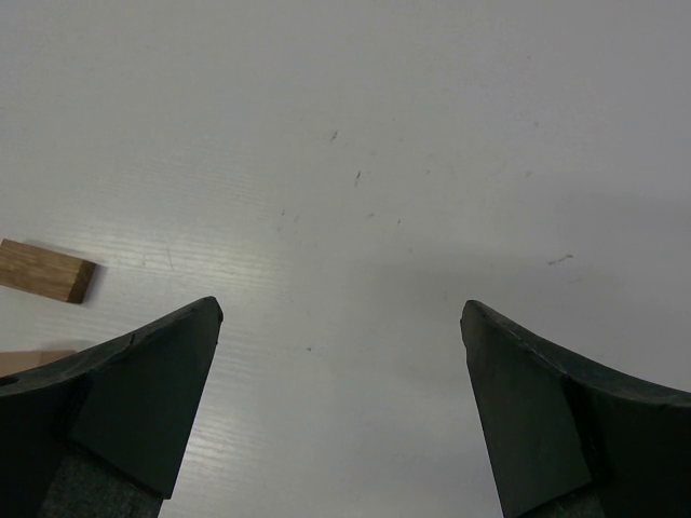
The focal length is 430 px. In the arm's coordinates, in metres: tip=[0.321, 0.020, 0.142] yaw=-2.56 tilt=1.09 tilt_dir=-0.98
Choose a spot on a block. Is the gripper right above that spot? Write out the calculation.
Block: pixel (37, 270)
Spot straight below the gripper: (353, 328)
Error right in the picture ~ -0.208 m
Error up in the picture ~ 0.037 m
Picture right, in the arm's axes = (cos(yaw), sin(yaw)) = (cos(-2.56), sin(-2.56)) = (-0.836, -0.549)
Picture up, in the arm's axes = (-sin(yaw), cos(yaw)) = (0.549, -0.836)
Move = error right * picture right + error up * picture up = -0.208 * (-0.836, -0.549) + 0.037 * (0.549, -0.836) = (0.194, 0.083) m
Goal = tip + move = (0.321, 0.020) + (0.194, 0.083) = (0.515, 0.103) m
Distance to move = sqrt(0.194**2 + 0.083**2) = 0.211 m
Lined up (within 0.02 m)? 0.211 >= 0.02, so no
